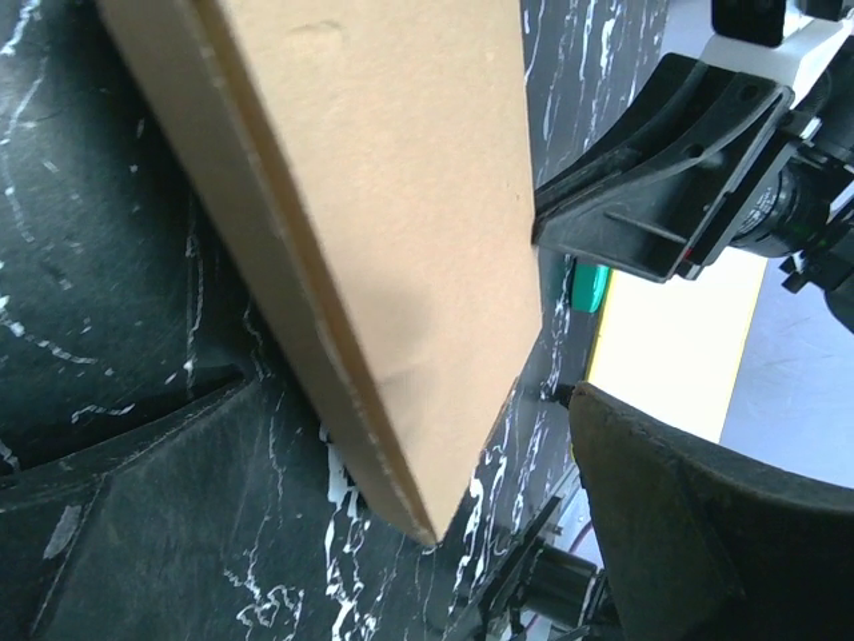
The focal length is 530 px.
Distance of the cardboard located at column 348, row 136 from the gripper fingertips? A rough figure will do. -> 7 centimetres.
